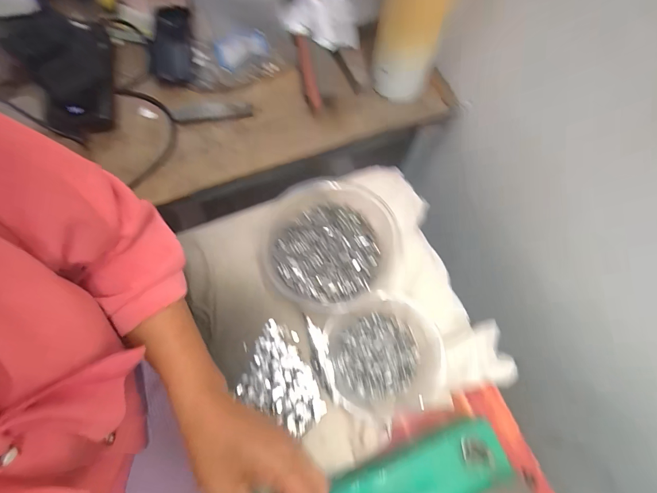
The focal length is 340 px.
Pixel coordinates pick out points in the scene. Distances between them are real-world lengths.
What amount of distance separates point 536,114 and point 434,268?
230mm

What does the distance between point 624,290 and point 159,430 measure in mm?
575

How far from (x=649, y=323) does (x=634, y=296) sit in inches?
1.54

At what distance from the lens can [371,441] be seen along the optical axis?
1.116ft

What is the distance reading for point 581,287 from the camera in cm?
45.9

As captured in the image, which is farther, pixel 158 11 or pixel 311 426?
pixel 158 11

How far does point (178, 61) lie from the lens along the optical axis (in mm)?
436

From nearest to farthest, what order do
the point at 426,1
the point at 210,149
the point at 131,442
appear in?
the point at 131,442, the point at 426,1, the point at 210,149

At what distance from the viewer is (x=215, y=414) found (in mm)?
256

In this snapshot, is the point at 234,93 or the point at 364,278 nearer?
the point at 364,278

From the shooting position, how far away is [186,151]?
42.6 cm

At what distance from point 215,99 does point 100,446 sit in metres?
0.394

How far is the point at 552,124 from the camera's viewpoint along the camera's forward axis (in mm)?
429

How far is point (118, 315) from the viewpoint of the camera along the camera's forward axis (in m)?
0.285

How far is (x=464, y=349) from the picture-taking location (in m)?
0.372

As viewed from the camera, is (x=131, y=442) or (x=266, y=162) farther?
(x=266, y=162)

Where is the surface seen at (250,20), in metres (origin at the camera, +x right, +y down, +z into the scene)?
(-0.102, -0.295, 0.441)

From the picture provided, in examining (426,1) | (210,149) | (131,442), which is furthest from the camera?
(210,149)

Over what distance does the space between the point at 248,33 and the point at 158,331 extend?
0.339 meters

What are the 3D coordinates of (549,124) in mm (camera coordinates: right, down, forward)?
(281, -154, 428)

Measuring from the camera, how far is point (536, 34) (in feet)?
1.196

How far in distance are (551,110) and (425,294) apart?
0.892ft

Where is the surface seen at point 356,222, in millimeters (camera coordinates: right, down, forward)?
(33, -28, 387)
